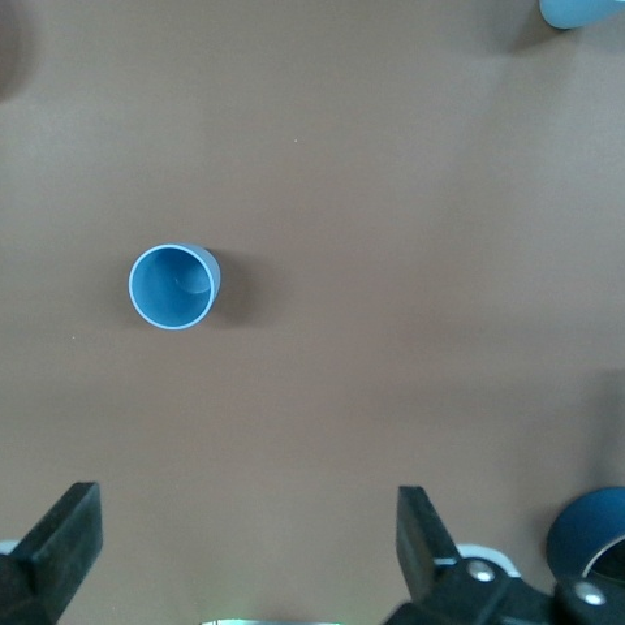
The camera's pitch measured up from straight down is 12°.
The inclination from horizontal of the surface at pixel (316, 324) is 0°.
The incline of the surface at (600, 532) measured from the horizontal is 85°.
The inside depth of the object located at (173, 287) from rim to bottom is 0.099 m.
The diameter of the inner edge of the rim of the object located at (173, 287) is 0.073 m.
